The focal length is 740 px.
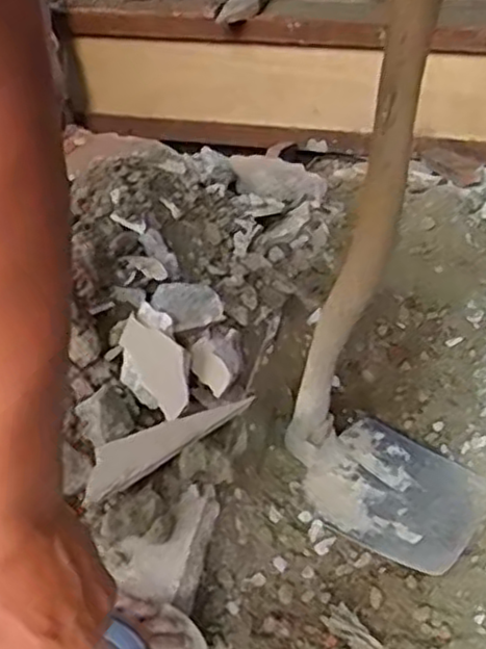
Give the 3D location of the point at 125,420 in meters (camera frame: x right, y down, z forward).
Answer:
(-0.138, 0.114, 0.893)

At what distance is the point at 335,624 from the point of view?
819mm

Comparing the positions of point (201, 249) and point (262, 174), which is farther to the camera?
point (262, 174)

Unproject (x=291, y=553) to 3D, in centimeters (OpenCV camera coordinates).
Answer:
(5.9, 27.2, 88.4)

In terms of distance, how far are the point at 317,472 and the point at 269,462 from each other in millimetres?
69

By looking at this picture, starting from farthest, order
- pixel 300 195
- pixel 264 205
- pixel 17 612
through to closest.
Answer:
pixel 300 195 → pixel 264 205 → pixel 17 612

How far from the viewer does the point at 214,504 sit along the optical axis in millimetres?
837

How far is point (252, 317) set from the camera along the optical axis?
3.401ft

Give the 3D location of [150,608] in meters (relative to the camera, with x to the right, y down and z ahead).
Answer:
(-0.086, 0.268, 0.715)

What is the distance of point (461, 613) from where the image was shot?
31.72 inches

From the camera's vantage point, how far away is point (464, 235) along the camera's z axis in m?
1.340

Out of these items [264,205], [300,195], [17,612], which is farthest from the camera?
[300,195]

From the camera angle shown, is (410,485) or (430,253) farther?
(430,253)

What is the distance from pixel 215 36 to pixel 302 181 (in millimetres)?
387

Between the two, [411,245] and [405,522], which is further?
[411,245]

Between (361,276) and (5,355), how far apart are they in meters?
0.467

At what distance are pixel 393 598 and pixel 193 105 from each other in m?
1.329

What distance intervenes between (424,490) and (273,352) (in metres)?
0.277

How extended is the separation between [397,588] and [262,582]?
158mm

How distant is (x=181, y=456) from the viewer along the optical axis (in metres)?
0.846

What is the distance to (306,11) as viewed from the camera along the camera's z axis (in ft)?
5.105

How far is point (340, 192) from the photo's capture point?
1.516 metres

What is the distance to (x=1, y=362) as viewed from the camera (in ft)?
1.105
